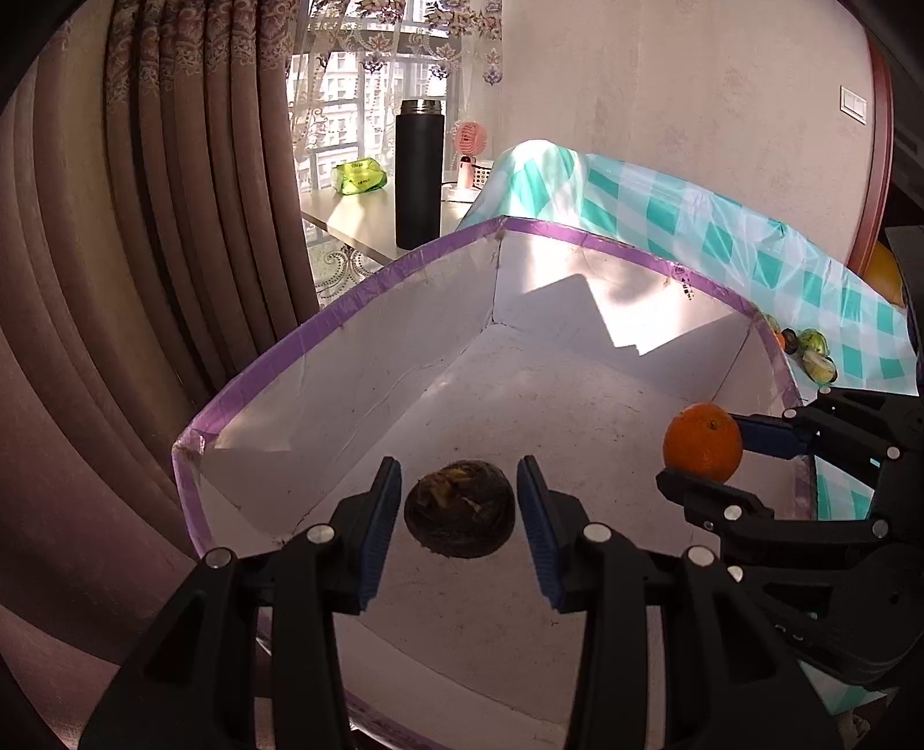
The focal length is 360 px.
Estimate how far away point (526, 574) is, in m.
0.19
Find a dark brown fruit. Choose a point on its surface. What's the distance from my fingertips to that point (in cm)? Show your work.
Where the fingertips would meet: at (460, 471), depth ≈ 13.1 cm
Dark brown fruit: at (458, 508), depth ≈ 10.3 cm
Ahead = object depth − fingertip depth = 10.3 − 13.1 = -2.8 cm
Right of the fingertips ≈ 0.0 cm
Down from the fingertips ≈ 0.5 cm
Straight-line distance = √(ahead² + right² + down²) = √((-2.8)² + 0.0² + 0.5²) = 2.8 cm
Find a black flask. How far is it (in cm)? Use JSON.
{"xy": [418, 172], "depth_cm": 41.1}
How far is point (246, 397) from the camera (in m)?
0.15
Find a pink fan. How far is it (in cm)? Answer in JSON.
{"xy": [469, 147], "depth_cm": 71.4}
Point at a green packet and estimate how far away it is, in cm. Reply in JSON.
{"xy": [358, 175], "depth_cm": 78.2}
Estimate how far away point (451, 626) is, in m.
0.16
